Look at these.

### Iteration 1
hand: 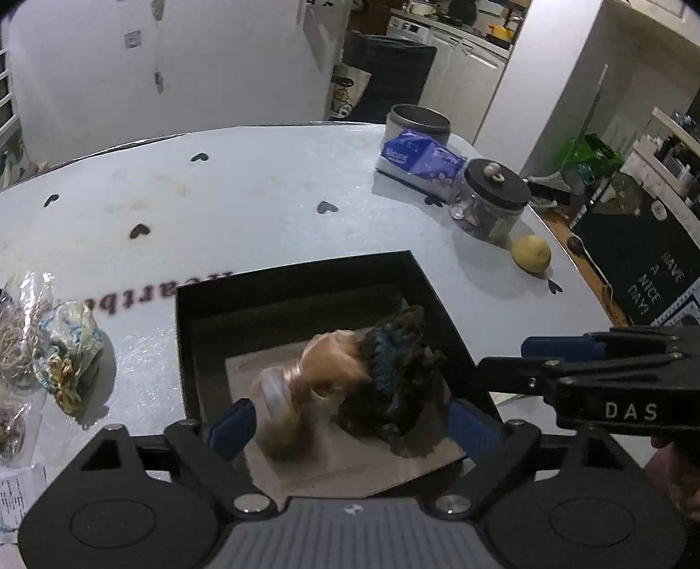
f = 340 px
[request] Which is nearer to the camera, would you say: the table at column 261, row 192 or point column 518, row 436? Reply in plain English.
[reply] Comparing the table at column 261, row 192 and point column 518, row 436, the smaller distance from the camera belongs to point column 518, row 436.
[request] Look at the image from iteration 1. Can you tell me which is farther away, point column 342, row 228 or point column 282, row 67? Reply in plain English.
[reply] Of point column 342, row 228 and point column 282, row 67, the more remote from the camera is point column 282, row 67.

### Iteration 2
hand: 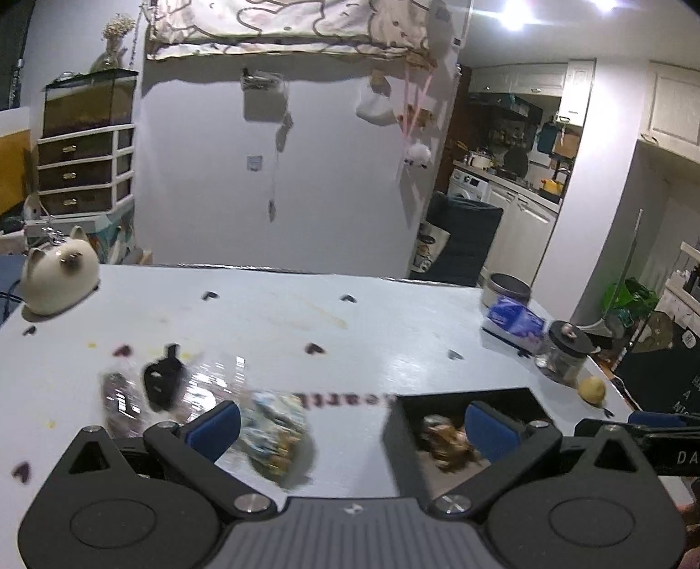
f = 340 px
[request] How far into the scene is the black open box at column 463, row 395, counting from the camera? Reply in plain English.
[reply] Measured from the camera, the black open box at column 463, row 395 is 36.2 cm away.
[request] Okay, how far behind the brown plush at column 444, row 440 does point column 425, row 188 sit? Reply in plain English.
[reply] The depth gap between the brown plush at column 444, row 440 and the farther point column 425, row 188 is 94.6 cm.

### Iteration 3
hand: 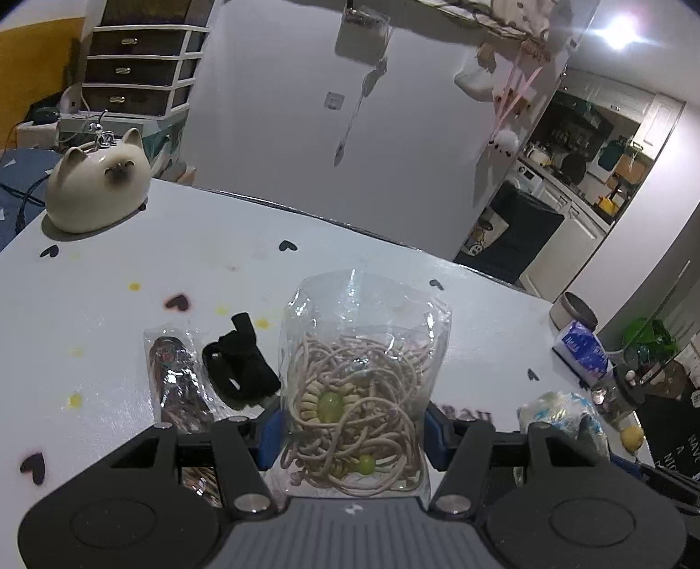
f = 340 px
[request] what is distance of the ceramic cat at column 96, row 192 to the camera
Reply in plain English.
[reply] The camera sees the ceramic cat at column 96, row 192 at a depth of 34.6 cm.
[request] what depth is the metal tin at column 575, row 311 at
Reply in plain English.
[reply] The metal tin at column 575, row 311 is at a depth of 60.5 cm.
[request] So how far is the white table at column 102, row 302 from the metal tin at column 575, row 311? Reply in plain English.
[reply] A straight line from the white table at column 102, row 302 to the metal tin at column 575, row 311 would be 80.7 cm long.

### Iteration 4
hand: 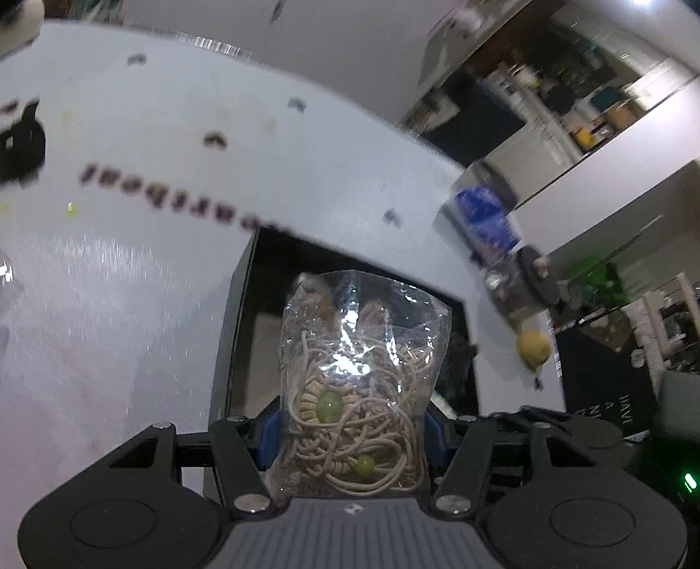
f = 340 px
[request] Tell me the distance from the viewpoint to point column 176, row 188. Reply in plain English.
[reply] Point column 176, row 188 has a depth from the camera of 27.7 cm.
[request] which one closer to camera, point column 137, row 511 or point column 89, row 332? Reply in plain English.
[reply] Between point column 137, row 511 and point column 89, row 332, the one that comes first in depth is point column 137, row 511.
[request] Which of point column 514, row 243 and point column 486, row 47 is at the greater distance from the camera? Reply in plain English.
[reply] Of the pair point column 514, row 243 and point column 486, row 47, the one farther out is point column 486, row 47.
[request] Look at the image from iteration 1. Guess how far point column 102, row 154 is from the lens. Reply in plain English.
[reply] Point column 102, row 154 sits 44.6 cm from the camera.
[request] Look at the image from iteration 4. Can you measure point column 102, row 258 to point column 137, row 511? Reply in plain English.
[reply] The vector from point column 102, row 258 to point column 137, row 511 has a length of 23.5 cm.
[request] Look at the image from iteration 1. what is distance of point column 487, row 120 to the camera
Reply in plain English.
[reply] The z-distance from the camera to point column 487, row 120 is 172.0 cm.
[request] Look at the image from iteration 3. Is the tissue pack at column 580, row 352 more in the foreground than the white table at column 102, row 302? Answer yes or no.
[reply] No.
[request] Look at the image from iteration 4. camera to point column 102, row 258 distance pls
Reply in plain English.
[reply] Point column 102, row 258 appears at a camera distance of 21.2 cm.
